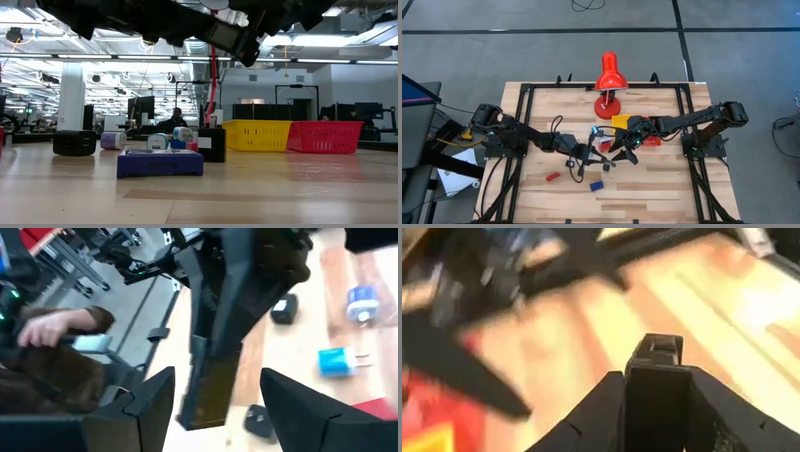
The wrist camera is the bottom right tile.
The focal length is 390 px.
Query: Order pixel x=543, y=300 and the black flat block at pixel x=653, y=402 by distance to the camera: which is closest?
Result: It looks like the black flat block at pixel x=653, y=402 is nearer.
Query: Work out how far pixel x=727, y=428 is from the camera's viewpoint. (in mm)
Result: About 69 millimeters.
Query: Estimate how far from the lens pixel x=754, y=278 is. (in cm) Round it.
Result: Somewhere near 45 centimeters.
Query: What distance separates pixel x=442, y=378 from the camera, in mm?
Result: Looks like 122 millimeters.
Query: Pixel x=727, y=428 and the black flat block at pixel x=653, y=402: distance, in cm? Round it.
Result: 3 centimeters
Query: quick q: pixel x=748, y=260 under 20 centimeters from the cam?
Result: no
